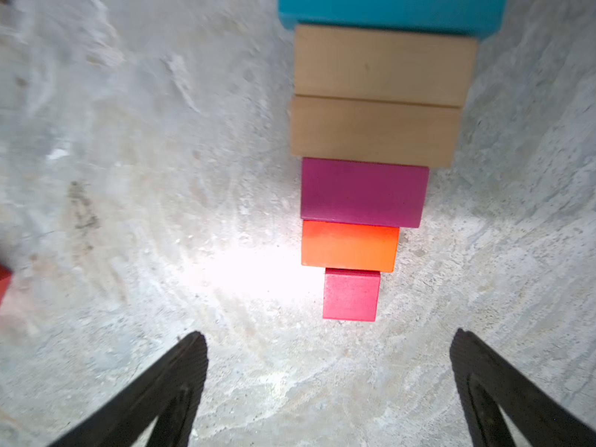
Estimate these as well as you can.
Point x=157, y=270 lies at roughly 16.4 centimetres from the camera.
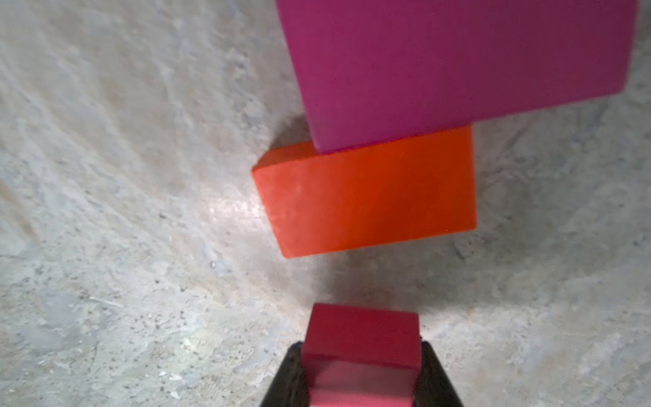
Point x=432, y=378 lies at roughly 7.5 centimetres from the camera.
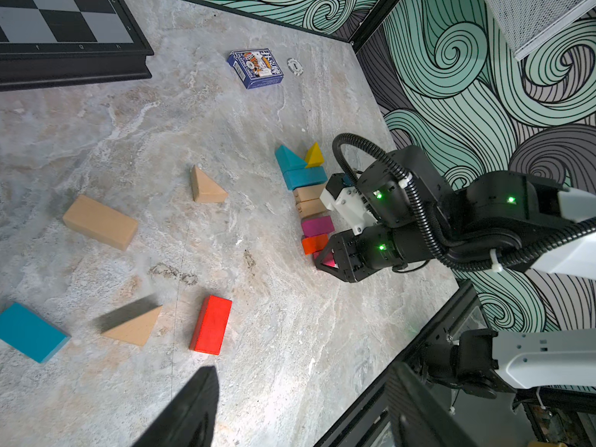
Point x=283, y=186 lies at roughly 45.1 centimetres from the camera.
